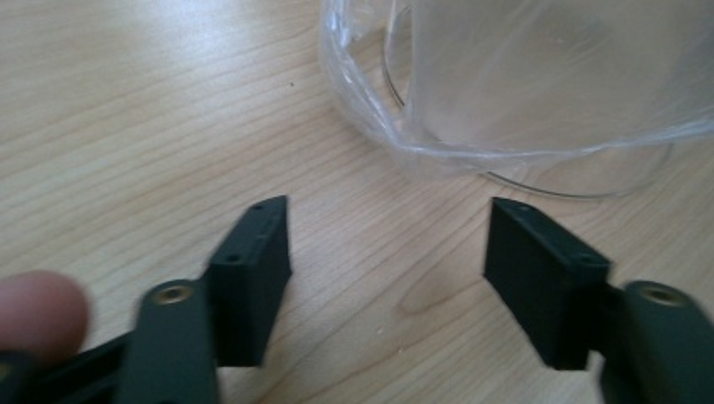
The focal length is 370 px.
How far does the camera sit from pixel column 686, row 238? Measure in inches. Roughly is fine.
Answer:
5 inches
How far does the camera sit from pixel column 691, row 217? Measure in inches. Roughly is fine.
Answer:
6 inches
How far does the camera sit from pixel column 391, row 31? Measure in inches. Roughly is fine.
Answer:
7 inches
How far does the camera sit from pixel column 317, row 142? Measure in inches. Roughly is fine.
Answer:
6 inches
How far does the camera sit from pixel column 435, row 184? Measure in inches. Roughly is fine.
Answer:
5 inches
How far does the camera sit from pixel column 359, row 384? Measure in inches. Roughly is fine.
Answer:
4 inches
